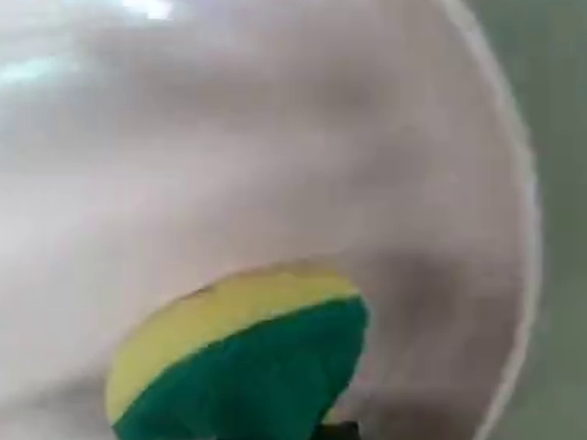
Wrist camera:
camera distance the point at <534, 415> minus the point at <273, 99> ... 0.037 m.
estimated depth of the point at <309, 176> ... 0.145 m.
depth of the point at <356, 277> ... 0.153 m.
the point at <235, 297> camera depth ... 0.146 m.
the point at <487, 401> depth value ... 0.145 m.
the point at <542, 74> z-depth ... 0.147 m.
